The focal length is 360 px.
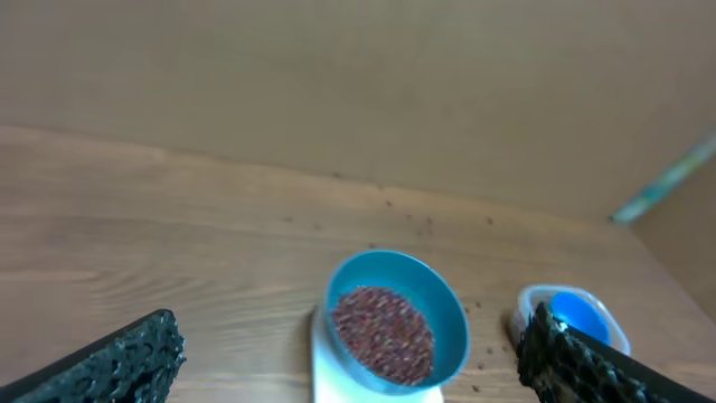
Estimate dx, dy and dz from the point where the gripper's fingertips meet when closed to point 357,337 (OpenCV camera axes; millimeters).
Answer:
(-2, 120, 317)

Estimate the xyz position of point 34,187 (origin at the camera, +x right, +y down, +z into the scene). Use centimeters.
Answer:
(-43.0, -2.0, 47.4)

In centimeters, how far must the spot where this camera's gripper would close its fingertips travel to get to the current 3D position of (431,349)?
38.1

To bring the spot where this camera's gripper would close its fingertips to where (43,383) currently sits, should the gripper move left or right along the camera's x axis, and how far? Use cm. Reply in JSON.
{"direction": "left", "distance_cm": 5.0}

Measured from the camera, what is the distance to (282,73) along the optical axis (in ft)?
1.83

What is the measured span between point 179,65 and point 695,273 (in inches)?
44.84

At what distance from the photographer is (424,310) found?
468mm

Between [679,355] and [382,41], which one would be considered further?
[679,355]

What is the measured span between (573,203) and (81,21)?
39.56 inches

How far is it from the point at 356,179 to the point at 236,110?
0.838 ft

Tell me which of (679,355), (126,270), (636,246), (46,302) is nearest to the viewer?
(46,302)

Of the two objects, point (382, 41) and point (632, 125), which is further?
point (632, 125)

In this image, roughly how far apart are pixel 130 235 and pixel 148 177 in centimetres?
11.6

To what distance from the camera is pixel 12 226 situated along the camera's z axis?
429 millimetres

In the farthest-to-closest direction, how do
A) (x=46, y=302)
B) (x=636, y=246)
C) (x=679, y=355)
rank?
(x=636, y=246)
(x=679, y=355)
(x=46, y=302)

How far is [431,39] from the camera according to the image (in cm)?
55.6

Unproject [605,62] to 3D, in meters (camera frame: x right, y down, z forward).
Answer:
(0.429, -0.245, 0.628)

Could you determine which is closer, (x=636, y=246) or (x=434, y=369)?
(x=434, y=369)

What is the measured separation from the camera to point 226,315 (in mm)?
437

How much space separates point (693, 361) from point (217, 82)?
3.145 ft

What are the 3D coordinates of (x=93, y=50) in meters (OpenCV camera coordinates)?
(-0.366, -0.208, 0.494)

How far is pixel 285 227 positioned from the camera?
56.8 cm

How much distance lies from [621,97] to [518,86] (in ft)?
0.74

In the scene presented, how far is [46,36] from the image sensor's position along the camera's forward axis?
474 millimetres

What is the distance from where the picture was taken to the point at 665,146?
794 millimetres

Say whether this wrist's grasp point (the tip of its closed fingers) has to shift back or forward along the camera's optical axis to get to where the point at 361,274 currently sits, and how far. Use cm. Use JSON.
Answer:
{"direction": "forward", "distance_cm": 36.5}

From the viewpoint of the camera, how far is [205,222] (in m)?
0.53
